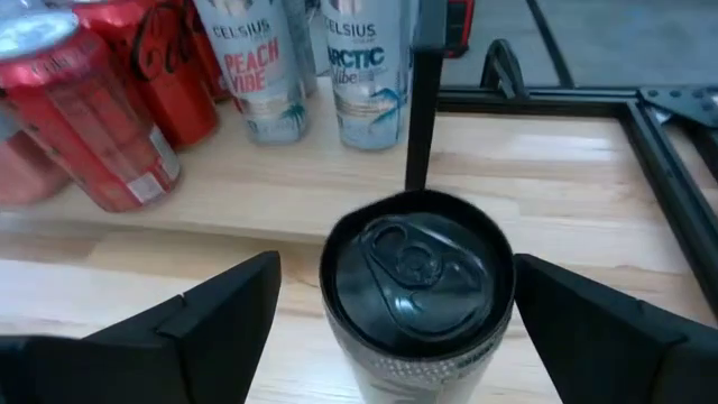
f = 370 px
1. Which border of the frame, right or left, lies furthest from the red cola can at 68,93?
Right
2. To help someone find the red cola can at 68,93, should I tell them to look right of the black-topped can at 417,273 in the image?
No
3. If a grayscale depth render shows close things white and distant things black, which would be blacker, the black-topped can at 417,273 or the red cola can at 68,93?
The red cola can
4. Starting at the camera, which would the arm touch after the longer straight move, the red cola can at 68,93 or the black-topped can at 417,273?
The red cola can
